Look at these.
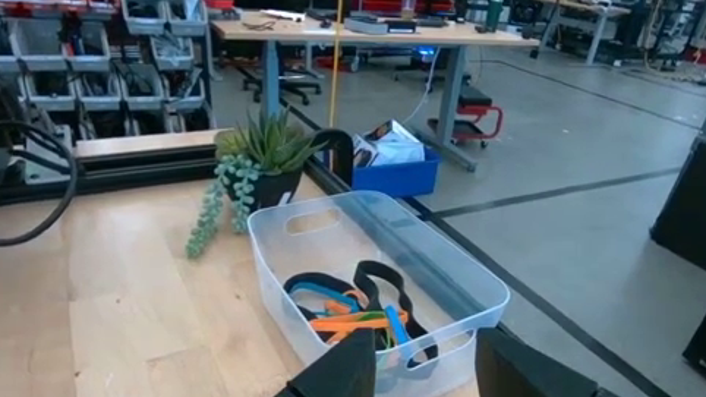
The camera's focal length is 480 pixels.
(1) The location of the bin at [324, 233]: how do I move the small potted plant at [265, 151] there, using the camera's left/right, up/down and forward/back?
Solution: Right by 69 millimetres / down by 92 millimetres / back by 45 millimetres.
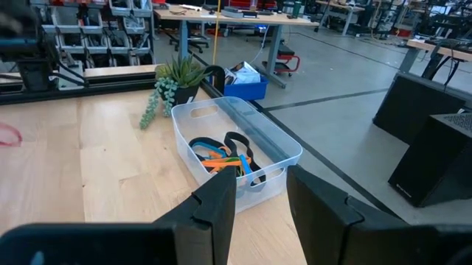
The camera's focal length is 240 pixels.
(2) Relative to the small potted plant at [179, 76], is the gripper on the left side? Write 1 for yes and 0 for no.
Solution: 0
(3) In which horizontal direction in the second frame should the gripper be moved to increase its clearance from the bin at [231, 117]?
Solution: Right.
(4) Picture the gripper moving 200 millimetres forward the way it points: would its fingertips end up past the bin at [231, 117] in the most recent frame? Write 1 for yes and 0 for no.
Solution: 0
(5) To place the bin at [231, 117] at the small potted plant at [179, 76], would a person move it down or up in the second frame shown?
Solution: Up.
